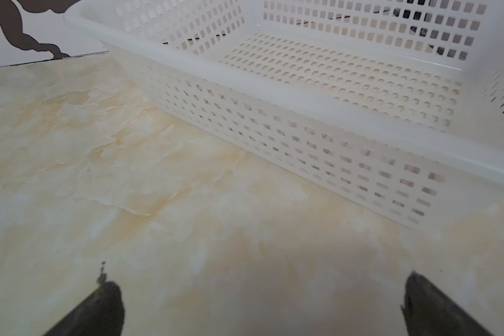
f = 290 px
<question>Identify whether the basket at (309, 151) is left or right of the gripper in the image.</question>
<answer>right</answer>
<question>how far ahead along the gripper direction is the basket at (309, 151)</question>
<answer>about 9.9 cm</answer>
